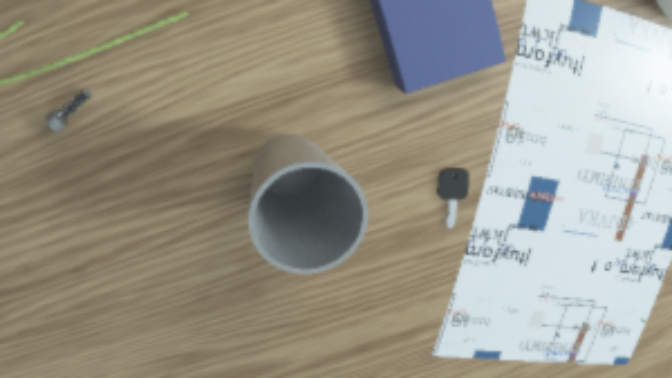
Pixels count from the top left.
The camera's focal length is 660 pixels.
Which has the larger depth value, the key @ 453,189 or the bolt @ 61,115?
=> The key.
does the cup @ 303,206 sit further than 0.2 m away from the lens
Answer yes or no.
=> Yes.
